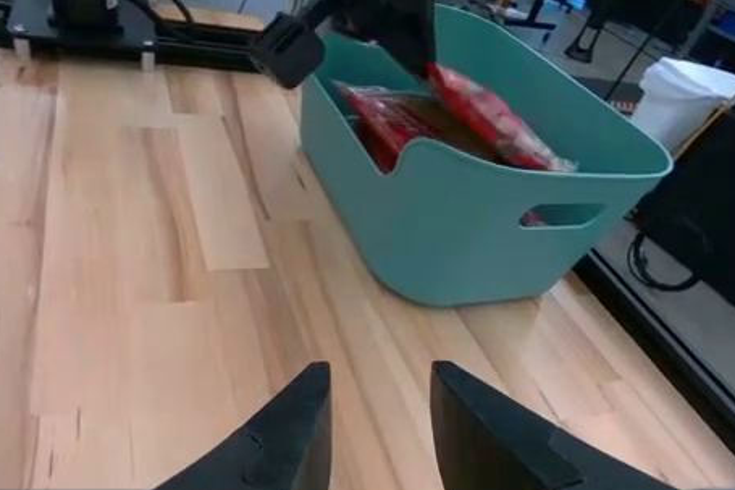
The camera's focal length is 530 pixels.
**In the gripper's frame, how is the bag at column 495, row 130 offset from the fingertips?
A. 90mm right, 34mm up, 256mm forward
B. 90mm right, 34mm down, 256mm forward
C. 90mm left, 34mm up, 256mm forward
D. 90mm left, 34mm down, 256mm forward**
A

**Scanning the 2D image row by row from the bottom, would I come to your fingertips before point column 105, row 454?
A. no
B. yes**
A

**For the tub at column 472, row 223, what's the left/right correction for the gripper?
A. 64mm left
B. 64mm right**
B

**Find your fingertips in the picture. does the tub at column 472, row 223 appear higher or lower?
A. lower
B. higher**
B

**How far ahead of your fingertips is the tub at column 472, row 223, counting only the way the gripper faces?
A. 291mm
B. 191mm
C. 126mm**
B

